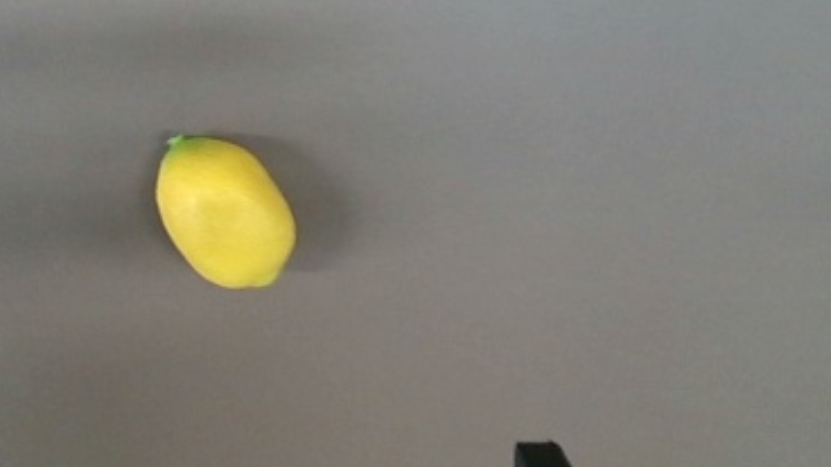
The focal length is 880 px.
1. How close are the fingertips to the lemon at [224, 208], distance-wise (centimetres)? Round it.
Approximately 29 centimetres
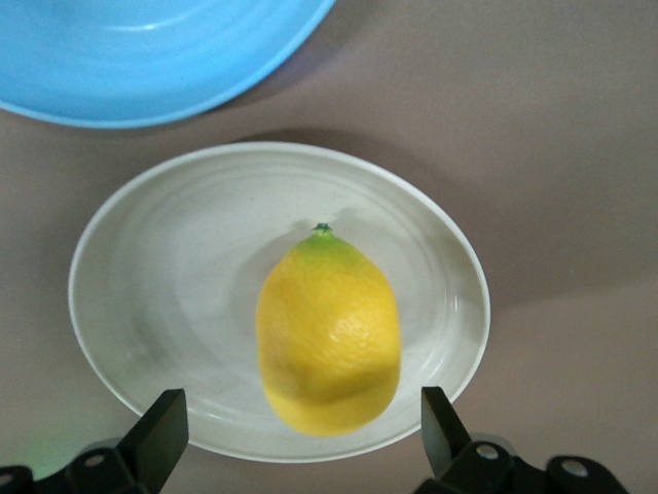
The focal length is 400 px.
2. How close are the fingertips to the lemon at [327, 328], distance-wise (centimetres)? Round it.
Approximately 3 centimetres
